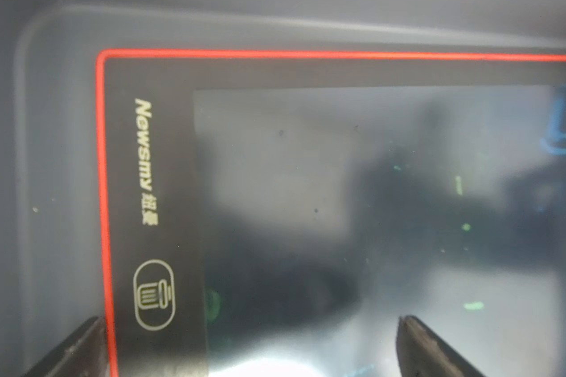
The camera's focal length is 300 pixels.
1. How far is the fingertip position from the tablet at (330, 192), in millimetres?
~61mm.
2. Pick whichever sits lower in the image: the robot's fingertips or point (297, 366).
Point (297, 366).
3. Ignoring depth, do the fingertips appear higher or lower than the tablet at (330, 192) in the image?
Lower.
